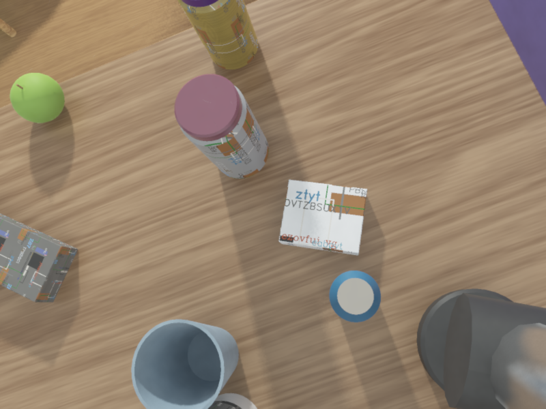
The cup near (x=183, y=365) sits 52.8 cm from the camera.
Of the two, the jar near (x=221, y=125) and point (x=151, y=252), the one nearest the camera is the jar near (x=221, y=125).
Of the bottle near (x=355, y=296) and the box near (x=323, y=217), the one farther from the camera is the box.
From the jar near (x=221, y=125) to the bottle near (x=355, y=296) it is 19.6 cm.
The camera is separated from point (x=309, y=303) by 53.5 cm.
